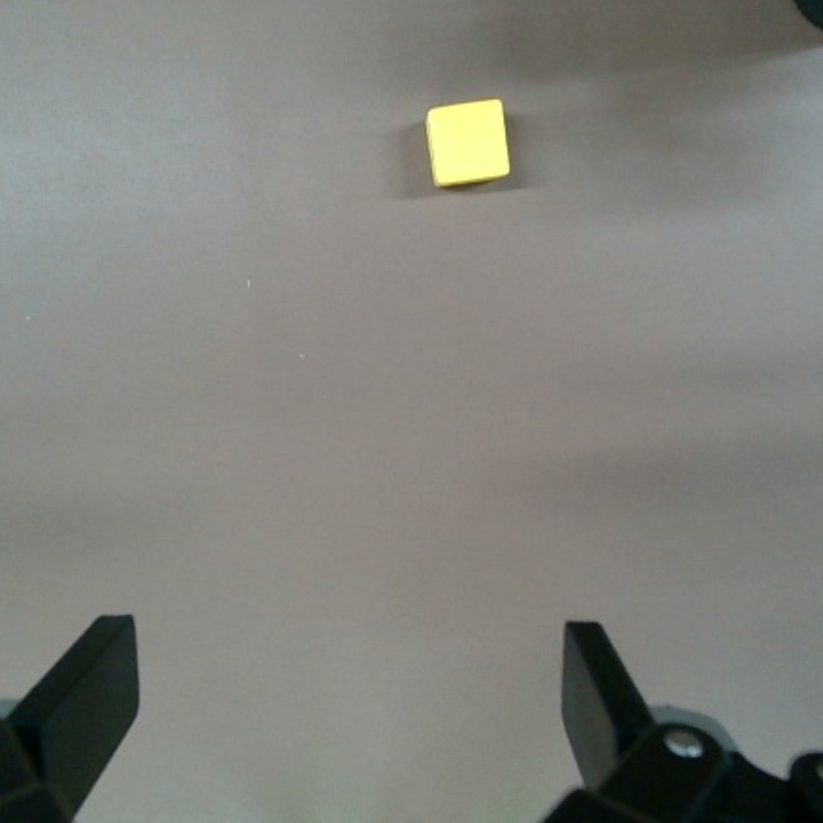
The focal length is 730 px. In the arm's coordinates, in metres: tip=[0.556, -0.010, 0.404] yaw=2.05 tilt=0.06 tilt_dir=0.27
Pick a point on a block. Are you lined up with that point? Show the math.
Block: pixel (468, 145)
Spot straight below the gripper: (392, 362)
Gap right in the image ≈ 0.054 m
Gap up in the image ≈ 0.153 m
Image right, in the arm's axes = (cos(yaw), sin(yaw)) = (cos(2.05), sin(2.05)) = (-0.461, 0.887)
Image up, in the arm's axes = (-sin(yaw), cos(yaw)) = (-0.887, -0.461)
Move = gap right * image right + gap up * image up = 0.054 * (-0.461, 0.887) + 0.153 * (-0.887, -0.461) = (-0.161, -0.023) m
Goal = tip + move = (0.556, -0.010) + (-0.161, -0.023) = (0.395, -0.033) m
Length of the move = sqrt((-0.161)^2 + (-0.023)^2) = 0.163 m
Lined up (within 0.02 m)? 0.163 >= 0.02, so no
